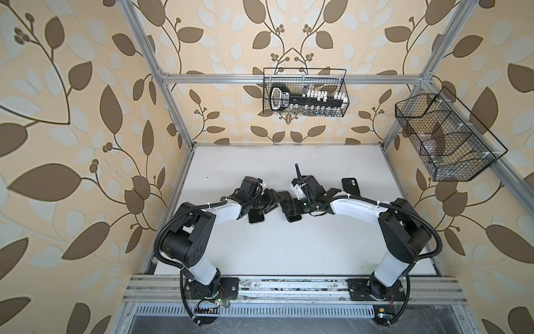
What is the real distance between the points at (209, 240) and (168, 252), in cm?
9.0
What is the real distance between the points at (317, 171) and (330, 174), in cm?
7.2
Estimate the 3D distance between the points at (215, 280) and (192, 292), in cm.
15.9
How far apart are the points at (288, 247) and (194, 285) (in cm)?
37.5
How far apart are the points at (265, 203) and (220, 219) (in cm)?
27.0
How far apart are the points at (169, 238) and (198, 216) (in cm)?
7.9
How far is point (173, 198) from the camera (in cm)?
105.8
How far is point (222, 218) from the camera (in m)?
0.587
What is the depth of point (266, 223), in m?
0.923
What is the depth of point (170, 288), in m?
0.768
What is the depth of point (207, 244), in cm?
50.0
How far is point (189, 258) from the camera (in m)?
0.451
